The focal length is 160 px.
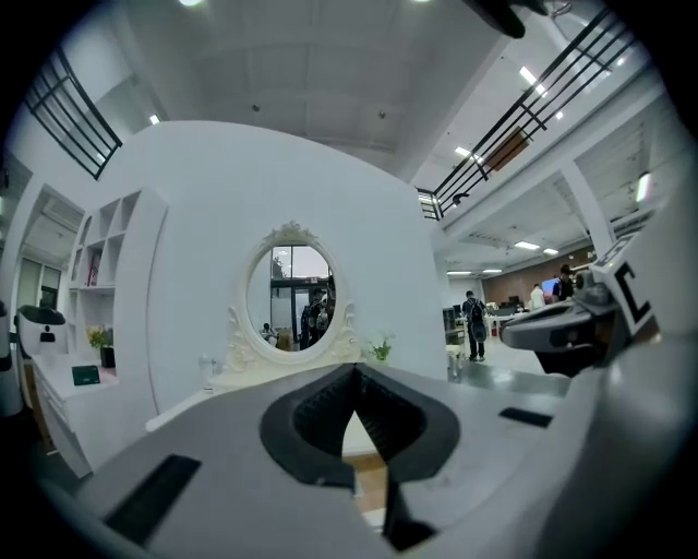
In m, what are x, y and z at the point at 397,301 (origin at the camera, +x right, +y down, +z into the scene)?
(0.274, 0.123, 0.936)

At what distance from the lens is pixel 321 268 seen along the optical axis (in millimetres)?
882

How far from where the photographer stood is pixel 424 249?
3.488ft

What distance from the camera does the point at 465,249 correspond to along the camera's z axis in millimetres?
3755

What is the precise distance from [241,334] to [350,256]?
0.711 meters

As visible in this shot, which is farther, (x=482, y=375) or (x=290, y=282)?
(x=482, y=375)

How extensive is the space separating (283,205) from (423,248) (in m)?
0.962

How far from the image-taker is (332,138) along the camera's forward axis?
391.0 cm

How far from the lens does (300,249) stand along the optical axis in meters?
0.882

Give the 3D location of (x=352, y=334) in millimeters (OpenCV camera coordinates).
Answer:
(11, 270, 802)

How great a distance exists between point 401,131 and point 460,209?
129.86 inches

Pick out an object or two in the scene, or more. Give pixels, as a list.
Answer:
- oval mirror [290,301]

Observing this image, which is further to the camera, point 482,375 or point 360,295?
point 482,375

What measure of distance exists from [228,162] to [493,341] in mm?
6488

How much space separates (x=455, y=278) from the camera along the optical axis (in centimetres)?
493.9

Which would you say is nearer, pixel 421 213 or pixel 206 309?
pixel 206 309

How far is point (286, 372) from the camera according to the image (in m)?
0.698

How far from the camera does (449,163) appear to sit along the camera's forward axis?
384.0 cm
